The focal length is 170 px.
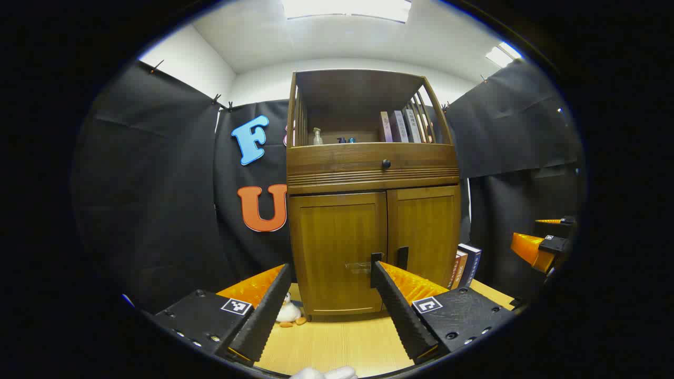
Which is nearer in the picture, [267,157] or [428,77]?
[267,157]

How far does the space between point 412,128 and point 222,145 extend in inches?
41.70

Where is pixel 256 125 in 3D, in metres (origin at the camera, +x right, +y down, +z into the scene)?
(-0.488, -0.471, 0.894)

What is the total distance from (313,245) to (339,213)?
0.390ft

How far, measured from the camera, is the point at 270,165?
88.0cm

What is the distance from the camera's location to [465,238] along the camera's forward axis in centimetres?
95.7

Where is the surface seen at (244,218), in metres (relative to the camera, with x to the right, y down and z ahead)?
(-0.510, 0.170, 0.837)

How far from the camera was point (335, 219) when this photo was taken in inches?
16.79

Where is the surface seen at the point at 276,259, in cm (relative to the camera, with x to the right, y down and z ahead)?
(-32.6, 43.1, 83.3)

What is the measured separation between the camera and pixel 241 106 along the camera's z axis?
2.943 feet

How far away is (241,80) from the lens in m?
1.05

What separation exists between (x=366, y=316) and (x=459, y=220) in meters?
0.48

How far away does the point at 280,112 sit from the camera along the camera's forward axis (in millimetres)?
919

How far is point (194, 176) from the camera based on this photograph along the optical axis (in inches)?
25.31

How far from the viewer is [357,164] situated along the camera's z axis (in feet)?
1.44

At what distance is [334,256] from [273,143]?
30.89 inches

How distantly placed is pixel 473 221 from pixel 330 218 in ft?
3.26

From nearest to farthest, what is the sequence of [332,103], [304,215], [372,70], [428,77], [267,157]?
[304,215], [372,70], [332,103], [267,157], [428,77]

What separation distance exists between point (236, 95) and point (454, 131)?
182.3cm

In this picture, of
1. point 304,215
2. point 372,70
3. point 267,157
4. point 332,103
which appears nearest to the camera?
point 304,215

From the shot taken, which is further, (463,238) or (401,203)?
(463,238)

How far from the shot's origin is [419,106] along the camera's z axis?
61.0 centimetres

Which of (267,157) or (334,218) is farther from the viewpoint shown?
(267,157)
